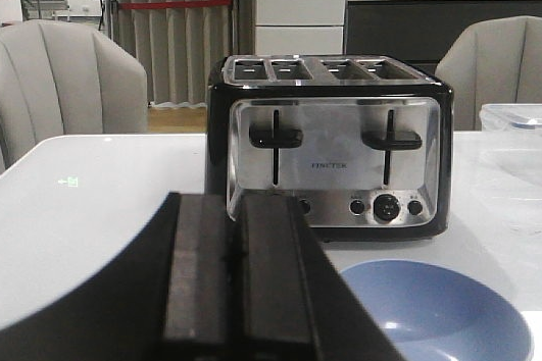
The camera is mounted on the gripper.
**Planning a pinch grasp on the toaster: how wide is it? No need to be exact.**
The toaster measures 25 cm across.

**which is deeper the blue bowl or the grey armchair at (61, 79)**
Between the grey armchair at (61, 79) and the blue bowl, the one that lies farther from the camera is the grey armchair.

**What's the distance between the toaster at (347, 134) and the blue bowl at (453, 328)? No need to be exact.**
Taking depth into account, the toaster at (347, 134) and the blue bowl at (453, 328) are 20 cm apart.

